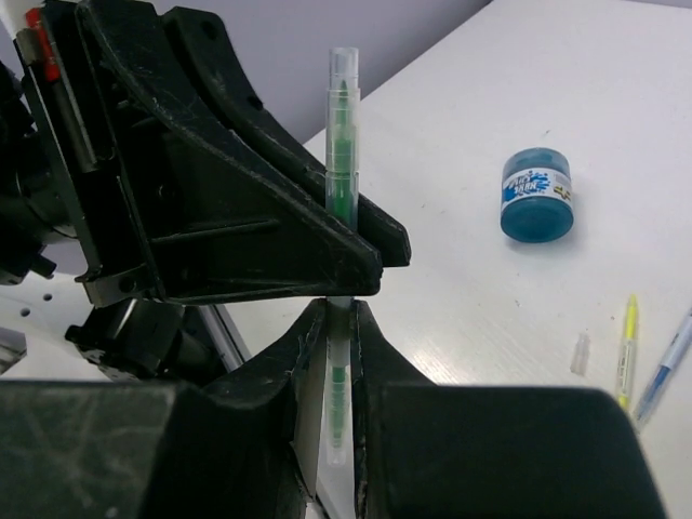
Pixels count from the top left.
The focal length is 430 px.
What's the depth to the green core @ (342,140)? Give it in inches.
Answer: 4.7 inches
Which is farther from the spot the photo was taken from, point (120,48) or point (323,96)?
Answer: point (323,96)
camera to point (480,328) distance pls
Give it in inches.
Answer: 15.4 inches
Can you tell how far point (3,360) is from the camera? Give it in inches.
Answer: 24.2 inches
